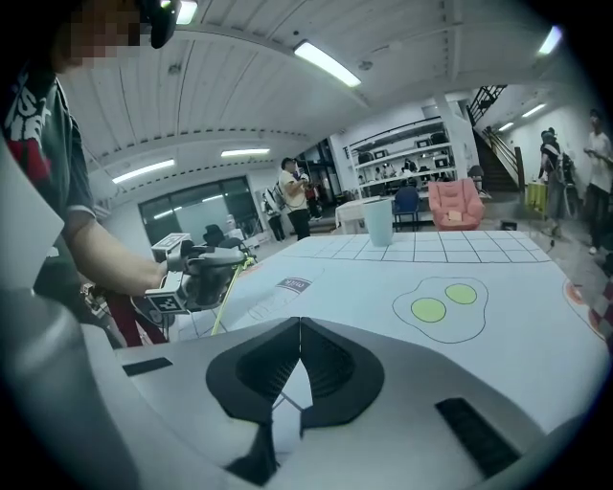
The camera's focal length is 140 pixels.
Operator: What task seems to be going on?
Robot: Handling objects at a table with hand-held grippers
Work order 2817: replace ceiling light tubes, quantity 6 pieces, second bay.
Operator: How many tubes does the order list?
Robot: 6 pieces
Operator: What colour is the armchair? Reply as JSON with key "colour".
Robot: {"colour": "pink"}
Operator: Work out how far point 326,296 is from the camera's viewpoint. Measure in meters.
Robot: Its depth is about 0.256 meters.
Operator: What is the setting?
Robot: A large indoor workspace with people and shelves
